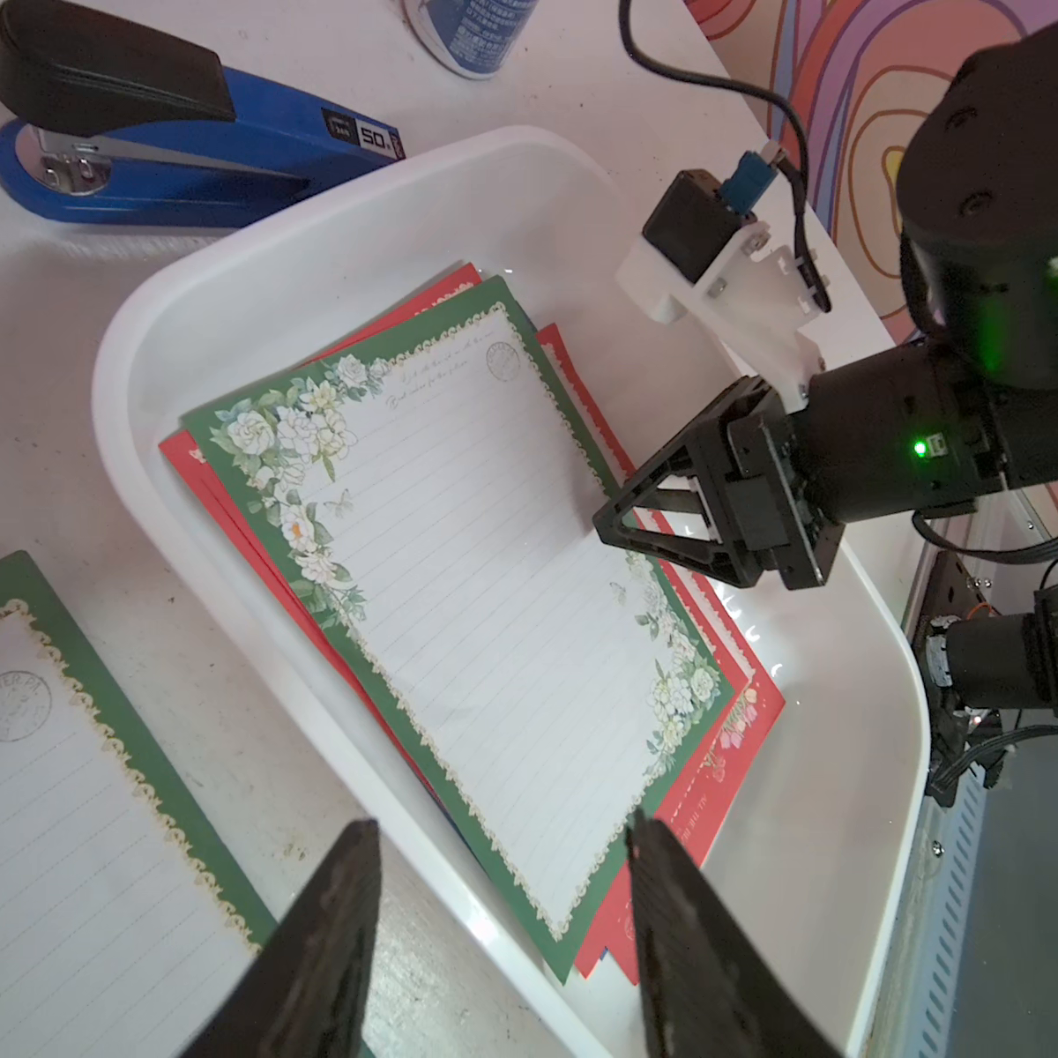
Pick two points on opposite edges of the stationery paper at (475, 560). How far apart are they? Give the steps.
True size: about 24.0 cm
Endpoints: (343, 353), (632, 807)
Size in pixels = sqrt((632 - 343)^2 + (807 - 353)^2) = 538 px
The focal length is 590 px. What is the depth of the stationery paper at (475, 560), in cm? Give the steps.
Distance from the camera = focal length * true size / size in pixels = 590 * 24.0 / 538 = 26.3 cm
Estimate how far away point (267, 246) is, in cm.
18.3
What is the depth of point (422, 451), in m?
0.272
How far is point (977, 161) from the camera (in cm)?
14.4
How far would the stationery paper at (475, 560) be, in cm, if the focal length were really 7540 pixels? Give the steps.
Distance from the camera = focal length * true size / size in pixels = 7540 * 24.0 / 538 = 336.4 cm
